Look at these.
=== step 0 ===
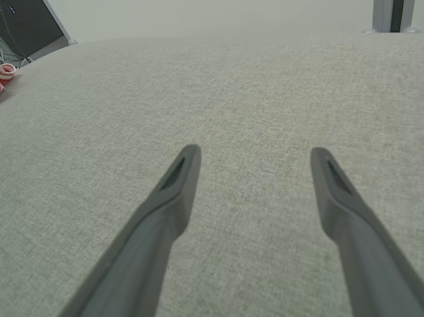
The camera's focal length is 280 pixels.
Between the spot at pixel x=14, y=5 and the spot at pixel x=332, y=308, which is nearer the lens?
the spot at pixel x=332, y=308
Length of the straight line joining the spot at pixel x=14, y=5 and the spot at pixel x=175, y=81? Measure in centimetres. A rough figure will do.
185 cm
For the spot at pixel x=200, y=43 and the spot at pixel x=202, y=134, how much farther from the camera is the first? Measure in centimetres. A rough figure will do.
17 cm
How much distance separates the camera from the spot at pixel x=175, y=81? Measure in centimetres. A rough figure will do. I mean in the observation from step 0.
28 cm
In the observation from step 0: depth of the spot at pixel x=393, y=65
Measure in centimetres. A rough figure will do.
20 cm
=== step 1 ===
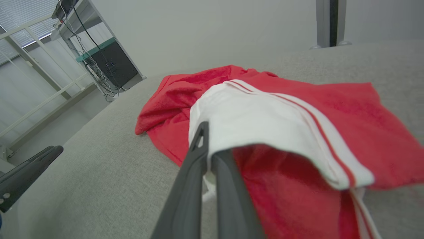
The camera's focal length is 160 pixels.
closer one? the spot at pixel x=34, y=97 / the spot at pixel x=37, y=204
the spot at pixel x=37, y=204
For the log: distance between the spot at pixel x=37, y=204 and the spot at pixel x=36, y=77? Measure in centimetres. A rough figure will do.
257 cm
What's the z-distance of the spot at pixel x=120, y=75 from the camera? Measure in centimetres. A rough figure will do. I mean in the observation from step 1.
177 cm
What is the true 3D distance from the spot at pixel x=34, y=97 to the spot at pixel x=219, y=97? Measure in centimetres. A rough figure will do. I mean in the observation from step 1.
279 cm
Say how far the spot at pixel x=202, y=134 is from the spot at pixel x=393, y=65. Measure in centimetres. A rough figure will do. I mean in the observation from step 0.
16 cm
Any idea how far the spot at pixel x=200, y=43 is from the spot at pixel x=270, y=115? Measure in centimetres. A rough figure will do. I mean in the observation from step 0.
22 cm
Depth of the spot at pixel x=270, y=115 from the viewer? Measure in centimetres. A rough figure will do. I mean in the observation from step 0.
20 cm
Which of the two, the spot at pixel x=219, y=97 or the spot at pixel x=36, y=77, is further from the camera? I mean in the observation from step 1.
the spot at pixel x=36, y=77
